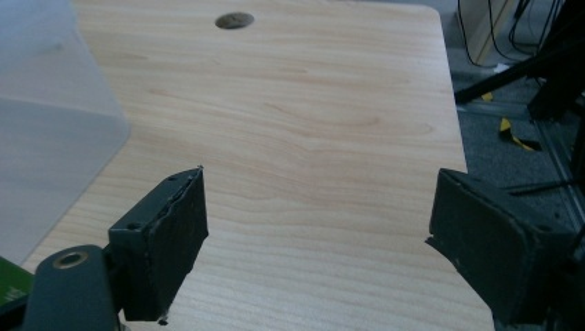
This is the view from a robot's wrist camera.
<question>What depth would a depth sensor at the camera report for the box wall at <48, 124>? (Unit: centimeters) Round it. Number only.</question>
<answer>18</answer>
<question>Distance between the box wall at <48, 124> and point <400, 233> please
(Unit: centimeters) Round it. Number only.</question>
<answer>22</answer>
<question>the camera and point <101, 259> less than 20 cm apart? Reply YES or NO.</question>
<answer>YES.</answer>
